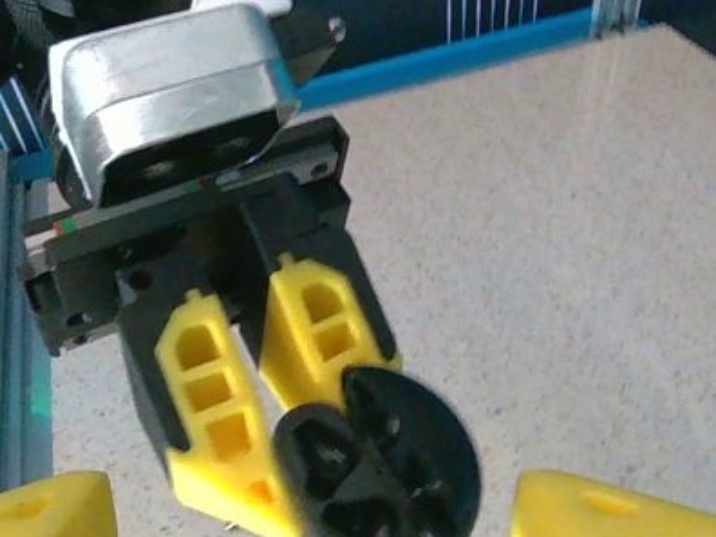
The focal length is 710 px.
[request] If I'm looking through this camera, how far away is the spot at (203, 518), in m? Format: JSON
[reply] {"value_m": 0.441}
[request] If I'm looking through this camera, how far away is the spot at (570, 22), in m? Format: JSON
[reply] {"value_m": 0.875}
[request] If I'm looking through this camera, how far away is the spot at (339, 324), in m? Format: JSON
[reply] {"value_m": 0.187}
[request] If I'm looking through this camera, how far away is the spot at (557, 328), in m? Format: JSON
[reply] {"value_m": 0.531}
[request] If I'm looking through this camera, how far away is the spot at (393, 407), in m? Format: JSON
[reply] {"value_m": 0.161}
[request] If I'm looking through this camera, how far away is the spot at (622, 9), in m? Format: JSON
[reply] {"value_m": 0.869}
